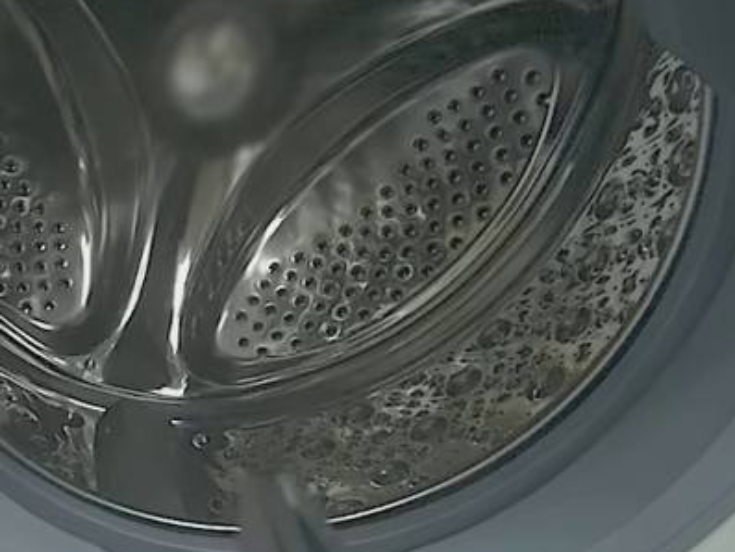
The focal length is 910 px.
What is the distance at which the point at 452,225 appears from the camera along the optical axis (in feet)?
2.31

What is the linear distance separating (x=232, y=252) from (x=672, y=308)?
367 millimetres

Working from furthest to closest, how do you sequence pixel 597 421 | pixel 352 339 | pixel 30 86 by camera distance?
pixel 352 339 → pixel 30 86 → pixel 597 421

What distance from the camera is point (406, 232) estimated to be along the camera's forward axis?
27.53 inches

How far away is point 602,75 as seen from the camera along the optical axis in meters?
0.68

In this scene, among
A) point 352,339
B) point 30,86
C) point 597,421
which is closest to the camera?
point 597,421

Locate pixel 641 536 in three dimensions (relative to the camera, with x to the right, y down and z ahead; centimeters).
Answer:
(9.4, 9.3, 35.6)

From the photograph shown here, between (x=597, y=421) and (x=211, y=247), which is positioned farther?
(x=211, y=247)

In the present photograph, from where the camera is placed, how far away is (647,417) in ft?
1.20

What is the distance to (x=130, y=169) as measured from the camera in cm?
63.6

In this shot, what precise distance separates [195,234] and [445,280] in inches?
7.37

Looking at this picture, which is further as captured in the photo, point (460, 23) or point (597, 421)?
point (460, 23)

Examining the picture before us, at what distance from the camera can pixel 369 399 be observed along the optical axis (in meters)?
0.71

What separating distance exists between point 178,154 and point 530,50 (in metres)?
0.23

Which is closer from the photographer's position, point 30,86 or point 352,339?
point 30,86

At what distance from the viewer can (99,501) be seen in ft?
1.25

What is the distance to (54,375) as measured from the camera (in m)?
0.68

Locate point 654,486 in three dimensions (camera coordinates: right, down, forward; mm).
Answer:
(97, 75, 355)

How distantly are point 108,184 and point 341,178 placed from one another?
0.16 meters

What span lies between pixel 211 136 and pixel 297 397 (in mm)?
213

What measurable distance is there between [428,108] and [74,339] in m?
0.30

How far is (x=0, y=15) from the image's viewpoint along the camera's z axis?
56.1 centimetres

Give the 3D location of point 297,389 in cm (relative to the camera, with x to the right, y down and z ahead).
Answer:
(-5.3, 8.8, 72.2)
